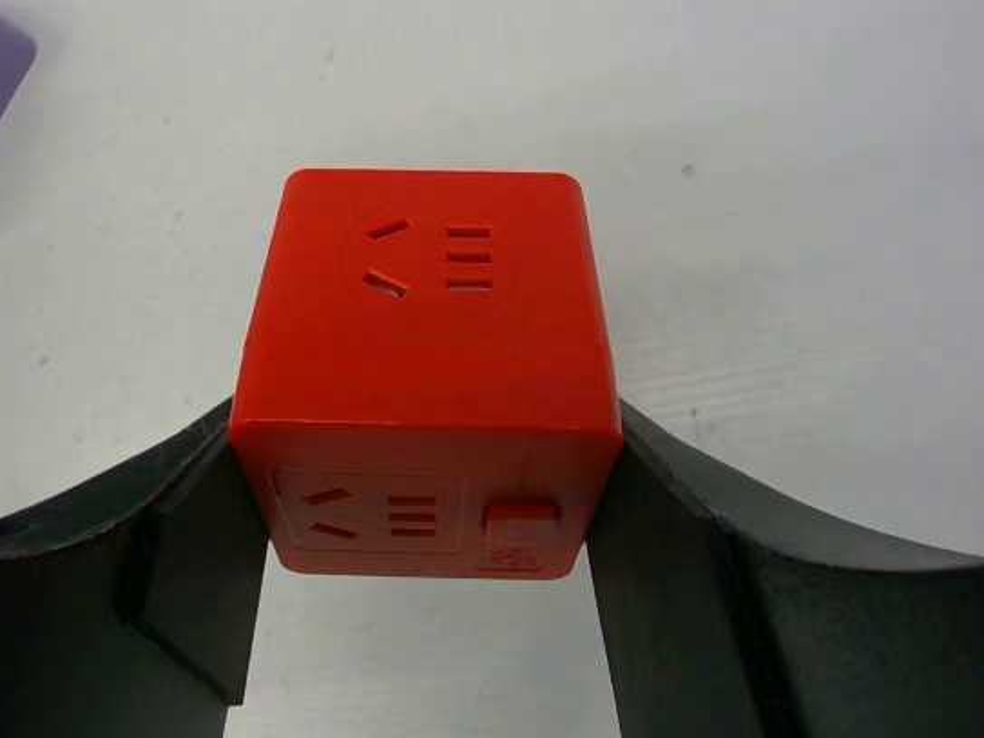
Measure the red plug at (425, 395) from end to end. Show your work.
Physical span ≈ 7.7 cm
Endpoints: (423, 576), (429, 173)
Span in the image = √((429 - 423)² + (576 - 173)²) = 403 px
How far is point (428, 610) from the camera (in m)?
0.230
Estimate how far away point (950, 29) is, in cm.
23.3
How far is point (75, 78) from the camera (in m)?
0.303
